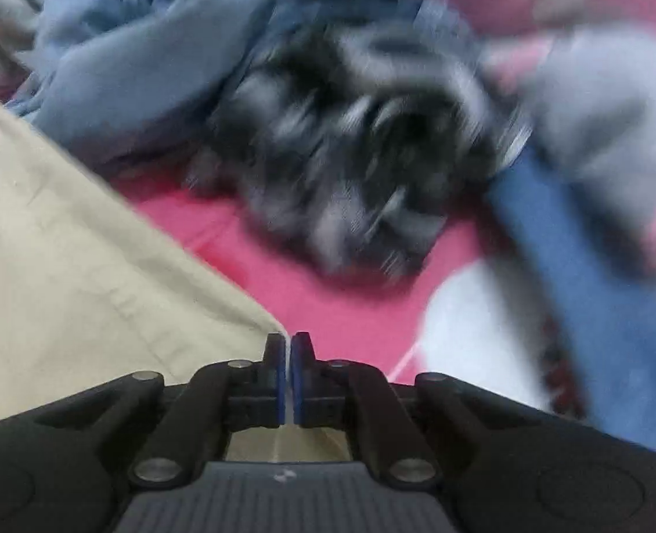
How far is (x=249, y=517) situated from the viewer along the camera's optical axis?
0.170 feet

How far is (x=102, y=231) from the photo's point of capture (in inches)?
6.53

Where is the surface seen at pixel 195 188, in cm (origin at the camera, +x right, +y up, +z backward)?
(-7.8, 4.7, -24.5)

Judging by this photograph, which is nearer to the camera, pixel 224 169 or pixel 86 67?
pixel 86 67

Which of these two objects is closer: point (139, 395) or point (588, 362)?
point (139, 395)

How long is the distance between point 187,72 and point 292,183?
0.270ft

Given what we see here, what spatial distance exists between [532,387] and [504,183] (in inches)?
4.06

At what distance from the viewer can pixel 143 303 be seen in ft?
0.493

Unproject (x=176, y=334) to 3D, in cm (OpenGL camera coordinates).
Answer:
(-5.3, -2.4, -14.3)

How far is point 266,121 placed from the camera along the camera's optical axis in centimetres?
20.8

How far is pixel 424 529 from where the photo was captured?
2.01 inches

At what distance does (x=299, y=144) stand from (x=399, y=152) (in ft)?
0.160

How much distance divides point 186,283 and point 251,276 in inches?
2.92

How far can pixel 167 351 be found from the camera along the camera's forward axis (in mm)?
140

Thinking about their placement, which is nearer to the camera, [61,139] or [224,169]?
[61,139]

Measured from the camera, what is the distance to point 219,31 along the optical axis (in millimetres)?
203

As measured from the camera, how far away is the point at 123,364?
138 mm

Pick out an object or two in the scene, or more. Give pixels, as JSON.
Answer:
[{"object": "beige trousers", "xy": [16, 262]}]
